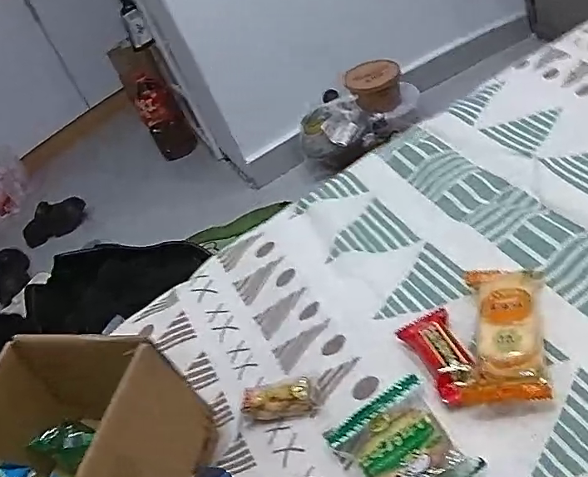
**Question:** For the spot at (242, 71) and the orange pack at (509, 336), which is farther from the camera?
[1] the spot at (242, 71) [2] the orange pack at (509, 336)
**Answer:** 1

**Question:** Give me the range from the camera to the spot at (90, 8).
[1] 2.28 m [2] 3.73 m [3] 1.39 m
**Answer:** 1

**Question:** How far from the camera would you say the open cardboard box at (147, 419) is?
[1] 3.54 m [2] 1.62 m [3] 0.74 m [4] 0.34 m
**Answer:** 4

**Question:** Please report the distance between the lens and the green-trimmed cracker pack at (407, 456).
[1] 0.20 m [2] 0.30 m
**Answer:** 2

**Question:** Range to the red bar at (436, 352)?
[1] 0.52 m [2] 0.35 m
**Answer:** 2

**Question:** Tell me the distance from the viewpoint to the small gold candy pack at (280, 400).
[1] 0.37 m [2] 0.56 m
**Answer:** 1

